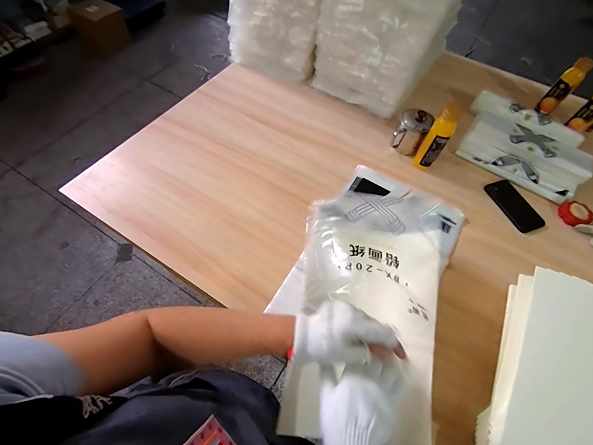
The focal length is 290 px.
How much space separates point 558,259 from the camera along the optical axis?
2.179 ft

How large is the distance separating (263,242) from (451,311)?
43.1 centimetres

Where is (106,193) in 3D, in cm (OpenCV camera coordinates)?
(-46.2, -7.1, 70.3)

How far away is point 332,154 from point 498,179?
0.443 meters

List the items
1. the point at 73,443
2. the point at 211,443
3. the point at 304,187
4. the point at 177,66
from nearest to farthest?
the point at 73,443, the point at 211,443, the point at 304,187, the point at 177,66

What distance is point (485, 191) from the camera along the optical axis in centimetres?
75.5

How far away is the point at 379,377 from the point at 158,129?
790mm

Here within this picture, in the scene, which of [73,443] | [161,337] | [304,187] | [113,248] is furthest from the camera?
[113,248]

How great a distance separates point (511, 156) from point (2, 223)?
7.334ft

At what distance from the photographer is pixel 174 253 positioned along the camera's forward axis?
25.02 inches

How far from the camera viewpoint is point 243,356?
0.365 m

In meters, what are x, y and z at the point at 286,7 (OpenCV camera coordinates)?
(-0.026, -0.557, 0.749)

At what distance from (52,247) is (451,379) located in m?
1.721

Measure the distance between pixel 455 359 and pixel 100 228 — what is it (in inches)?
64.57

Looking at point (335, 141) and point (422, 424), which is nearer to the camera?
point (422, 424)

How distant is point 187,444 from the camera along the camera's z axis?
0.245 metres

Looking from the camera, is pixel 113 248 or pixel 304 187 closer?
pixel 304 187

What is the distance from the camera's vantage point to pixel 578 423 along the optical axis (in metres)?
0.461

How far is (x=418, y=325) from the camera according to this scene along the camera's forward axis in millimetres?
420

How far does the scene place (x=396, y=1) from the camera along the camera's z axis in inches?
23.80

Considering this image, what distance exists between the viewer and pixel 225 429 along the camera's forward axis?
291 millimetres

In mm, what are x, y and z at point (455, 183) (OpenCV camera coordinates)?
(423, -104, 766)

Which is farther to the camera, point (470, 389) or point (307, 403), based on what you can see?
point (470, 389)
